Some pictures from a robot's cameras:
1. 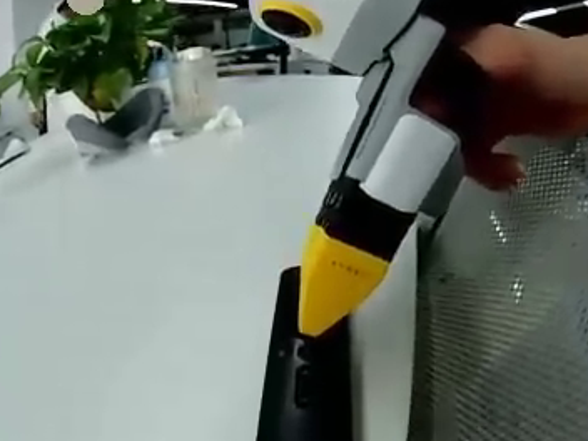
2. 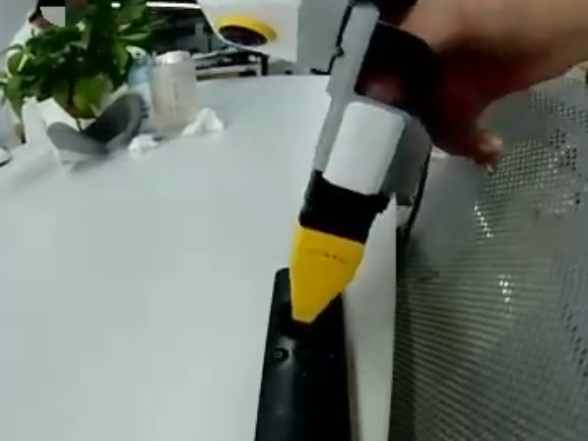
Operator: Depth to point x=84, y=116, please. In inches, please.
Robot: 21 inches.
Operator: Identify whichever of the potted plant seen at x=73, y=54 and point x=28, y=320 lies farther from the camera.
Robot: The potted plant seen at x=73, y=54.
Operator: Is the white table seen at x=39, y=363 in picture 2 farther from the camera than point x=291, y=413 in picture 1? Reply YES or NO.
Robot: YES.
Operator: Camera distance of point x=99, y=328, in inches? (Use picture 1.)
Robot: 7 inches.
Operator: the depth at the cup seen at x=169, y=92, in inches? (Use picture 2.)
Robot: 21 inches.
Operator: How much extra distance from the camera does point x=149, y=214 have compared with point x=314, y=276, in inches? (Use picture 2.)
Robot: 6 inches.
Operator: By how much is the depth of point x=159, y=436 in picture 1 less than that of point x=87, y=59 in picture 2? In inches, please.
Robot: 14 inches.
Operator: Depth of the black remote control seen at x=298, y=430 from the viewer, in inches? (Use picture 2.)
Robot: 4 inches.
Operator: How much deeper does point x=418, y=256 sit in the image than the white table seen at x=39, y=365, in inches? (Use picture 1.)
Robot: 4 inches.
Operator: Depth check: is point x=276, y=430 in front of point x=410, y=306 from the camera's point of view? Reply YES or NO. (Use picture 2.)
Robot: YES.
